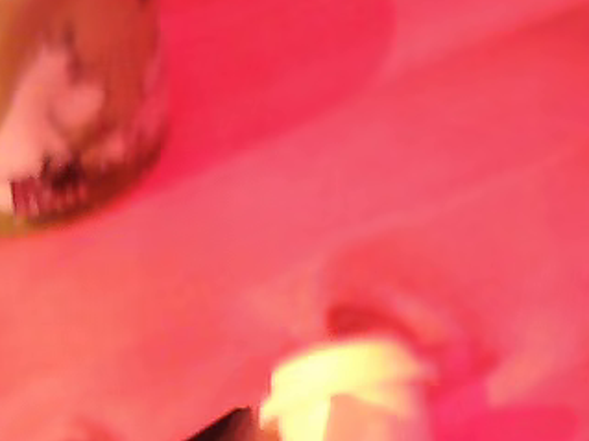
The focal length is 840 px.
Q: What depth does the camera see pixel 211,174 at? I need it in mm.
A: 227
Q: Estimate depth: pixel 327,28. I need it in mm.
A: 256
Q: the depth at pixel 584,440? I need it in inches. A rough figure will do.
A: 7
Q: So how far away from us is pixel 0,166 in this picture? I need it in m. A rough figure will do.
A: 0.19
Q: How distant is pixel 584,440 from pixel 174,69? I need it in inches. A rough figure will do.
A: 6
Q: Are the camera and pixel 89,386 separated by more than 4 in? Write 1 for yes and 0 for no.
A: 1
